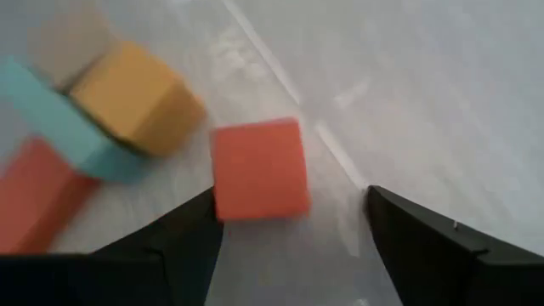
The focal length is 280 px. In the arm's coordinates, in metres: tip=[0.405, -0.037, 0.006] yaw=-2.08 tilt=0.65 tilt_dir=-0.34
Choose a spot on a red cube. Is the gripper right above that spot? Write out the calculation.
Red cube: pixel (258, 168)
Spot straight below the gripper: (298, 198)
Gap right in the image ≈ -0.011 m
Gap up in the image ≈ 0.006 m
Image right, in the arm's axes = (cos(yaw), sin(yaw)) = (cos(-2.08), sin(-2.08)) = (-0.487, -0.873)
Image up, in the arm's axes = (-sin(yaw), cos(yaw)) = (0.873, -0.487)
Move = gap right · image right + gap up · image up = -0.011 · (-0.487, -0.873) + 0.006 · (0.873, -0.487) = (0.011, 0.007) m
New position = tip + move = (0.405, -0.037) + (0.011, 0.007) = (0.416, -0.030) m
Distance to move = √(0.011² + 0.007²) = 0.013 m
Lined up (within 0.02 m)? 0.013 < 0.02, so yes
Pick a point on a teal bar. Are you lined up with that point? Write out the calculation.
Teal bar: pixel (51, 110)
Spot straight below the gripper: (298, 198)
Gap right in the image ≈ -0.089 m
Gap up in the image ≈ 0.030 m
Image right, in the arm's axes = (cos(yaw), sin(yaw)) = (cos(-2.08), sin(-2.08)) = (-0.487, -0.873)
Image up, in the arm's axes = (-sin(yaw), cos(yaw)) = (0.873, -0.487)
Move = gap right · image right + gap up · image up = -0.089 · (-0.487, -0.873) + 0.030 · (0.873, -0.487) = (0.070, 0.063) m
New position = tip + move = (0.405, -0.037) + (0.070, 0.063) = (0.475, 0.026) m
Distance to move = √(0.070² + 0.063²) = 0.094 m
Lined up (within 0.02 m)? 0.094 ≥ 0.02, so no
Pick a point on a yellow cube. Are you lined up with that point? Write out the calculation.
Yellow cube: pixel (136, 97)
Spot straight below the gripper: (298, 198)
Gap right in the image ≈ -0.056 m
Gap up in the image ≈ 0.033 m
Image right, in the arm's axes = (cos(yaw), sin(yaw)) = (cos(-2.08), sin(-2.08)) = (-0.487, -0.873)
Image up, in the arm's axes = (-sin(yaw), cos(yaw)) = (0.873, -0.487)
Move = gap right · image right + gap up · image up = -0.056 · (-0.487, -0.873) + 0.033 · (0.873, -0.487) = (0.056, 0.033) m
New position = tip + move = (0.405, -0.037) + (0.056, 0.033) = (0.461, -0.004) m
Distance to move = √(0.056² + 0.033²) = 0.065 m
Lined up (within 0.02 m)? 0.065 ≥ 0.02, so no
